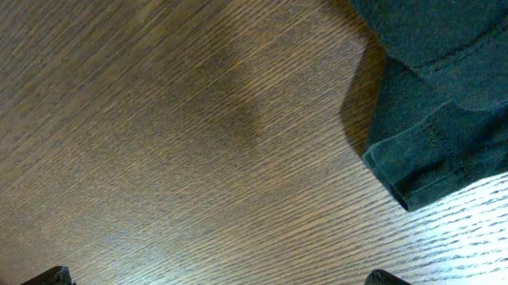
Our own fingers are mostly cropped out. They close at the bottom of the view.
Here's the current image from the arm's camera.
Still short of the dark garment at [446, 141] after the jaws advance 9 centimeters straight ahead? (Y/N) N.
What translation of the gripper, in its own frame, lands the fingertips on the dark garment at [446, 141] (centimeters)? It's 9.2 centimeters right, 3.1 centimeters up and 4.6 centimeters forward.
